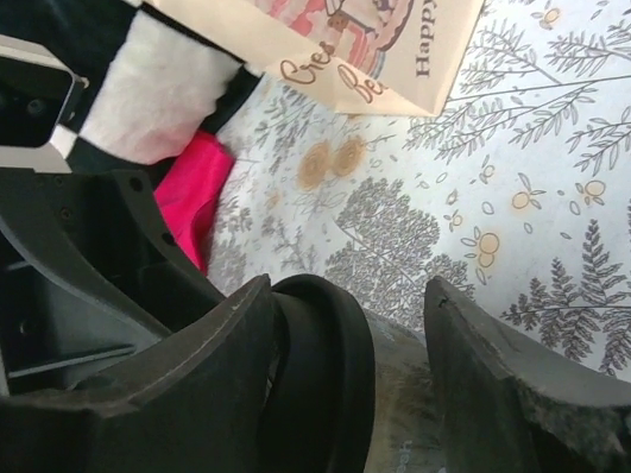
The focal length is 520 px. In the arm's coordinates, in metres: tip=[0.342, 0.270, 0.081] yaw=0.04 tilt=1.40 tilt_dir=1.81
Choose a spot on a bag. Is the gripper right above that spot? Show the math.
Bag: at (341, 10)
Where the gripper would land: (533, 336)
Error right in the picture ≈ -0.041 m
Error up in the picture ≈ 0.166 m
Picture right, in the arm's axes = (cos(yaw), sin(yaw)) = (cos(0.04), sin(0.04)) = (0.999, 0.040)
Picture up, in the arm's axes = (-sin(yaw), cos(yaw)) = (-0.040, 0.999)
Move = error right * picture right + error up * picture up = -0.041 * (0.999, 0.040) + 0.166 * (-0.040, 0.999) = (-0.048, 0.164) m
Goal = tip + move = (0.342, 0.270) + (-0.048, 0.164) = (0.294, 0.434) m
Distance to move = sqrt((-0.048)^2 + 0.164^2) = 0.171 m
Lined up (within 0.02 m)? 0.171 >= 0.02, so no
